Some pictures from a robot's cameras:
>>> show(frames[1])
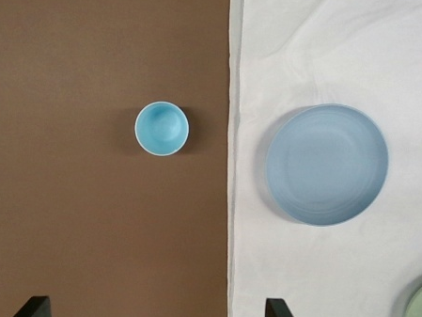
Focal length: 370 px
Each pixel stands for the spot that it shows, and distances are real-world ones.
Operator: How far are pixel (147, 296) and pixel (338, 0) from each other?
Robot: Roughly 57.9 centimetres.
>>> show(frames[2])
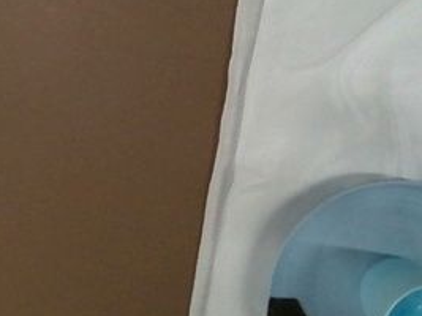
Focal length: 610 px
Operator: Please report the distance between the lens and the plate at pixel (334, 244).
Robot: Roughly 53.0 centimetres.
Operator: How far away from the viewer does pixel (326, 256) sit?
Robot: Roughly 53.2 centimetres.
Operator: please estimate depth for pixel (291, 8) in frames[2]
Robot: Roughly 49.6 centimetres.
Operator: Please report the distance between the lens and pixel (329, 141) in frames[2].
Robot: Roughly 51.8 centimetres.
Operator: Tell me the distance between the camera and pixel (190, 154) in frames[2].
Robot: Roughly 51.5 centimetres.
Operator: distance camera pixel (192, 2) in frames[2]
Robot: Roughly 49.2 centimetres.
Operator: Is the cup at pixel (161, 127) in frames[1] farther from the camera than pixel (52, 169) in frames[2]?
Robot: Yes.
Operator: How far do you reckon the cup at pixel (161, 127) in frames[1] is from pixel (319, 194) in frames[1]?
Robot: Roughly 28.6 centimetres.
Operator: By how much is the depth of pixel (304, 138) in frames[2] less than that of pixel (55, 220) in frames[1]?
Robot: 8.7 centimetres.
